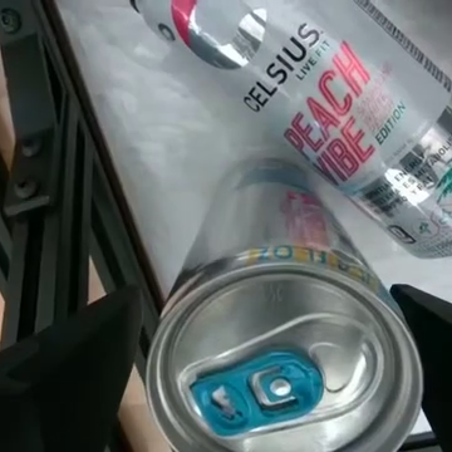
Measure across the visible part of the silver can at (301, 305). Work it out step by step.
Actual size ≈ 4.1 cm
Edges: (168, 305), (396, 305)
Size in the image = 396 - 168 = 228 px
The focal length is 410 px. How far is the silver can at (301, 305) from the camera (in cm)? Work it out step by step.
Depth = focal length × actual size / size in the image = 410 × 4.1 / 228 = 7.4 cm
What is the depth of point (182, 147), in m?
0.196
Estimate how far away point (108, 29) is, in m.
0.182
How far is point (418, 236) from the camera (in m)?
0.150
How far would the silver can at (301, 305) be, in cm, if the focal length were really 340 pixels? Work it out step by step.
Depth = focal length × actual size / size in the image = 340 × 4.1 / 228 = 6.1 cm
